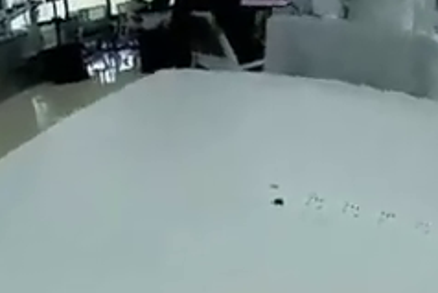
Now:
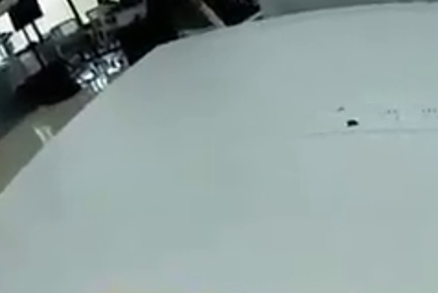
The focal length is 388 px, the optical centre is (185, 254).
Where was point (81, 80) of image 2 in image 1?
[92, 68]
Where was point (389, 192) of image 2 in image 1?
[289, 274]
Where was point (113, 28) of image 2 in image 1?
[136, 27]
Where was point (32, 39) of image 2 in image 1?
[58, 14]
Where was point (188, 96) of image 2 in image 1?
[168, 133]
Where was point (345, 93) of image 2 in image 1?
[298, 172]
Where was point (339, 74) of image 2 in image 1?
[302, 153]
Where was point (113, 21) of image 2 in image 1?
[139, 20]
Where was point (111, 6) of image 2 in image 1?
[142, 5]
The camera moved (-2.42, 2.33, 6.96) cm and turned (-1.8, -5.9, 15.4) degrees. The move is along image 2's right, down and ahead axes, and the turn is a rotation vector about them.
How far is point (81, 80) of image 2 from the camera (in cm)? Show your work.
Same point in image 1: (92, 68)
Lens distortion: too large to triangulate
Depth by eye ~ 446.4 cm
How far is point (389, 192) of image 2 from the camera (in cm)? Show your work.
Same point in image 1: (289, 274)
Lens distortion: too large to triangulate
Depth by eye ~ 25.6 cm
